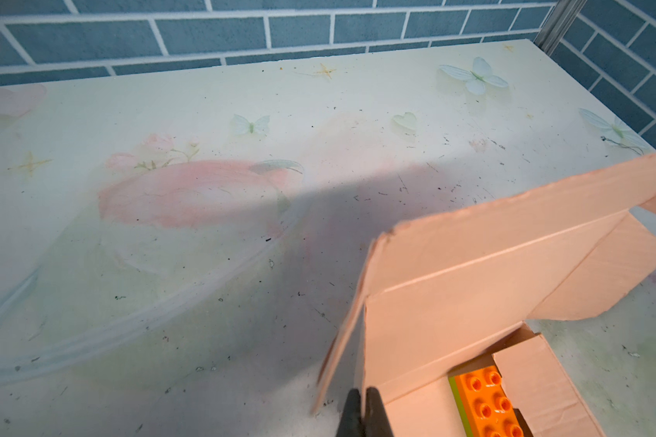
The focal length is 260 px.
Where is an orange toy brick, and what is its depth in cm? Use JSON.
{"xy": [483, 404], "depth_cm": 18.2}
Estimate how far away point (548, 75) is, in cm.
48.1
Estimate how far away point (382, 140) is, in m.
0.330
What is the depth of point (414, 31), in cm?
43.6
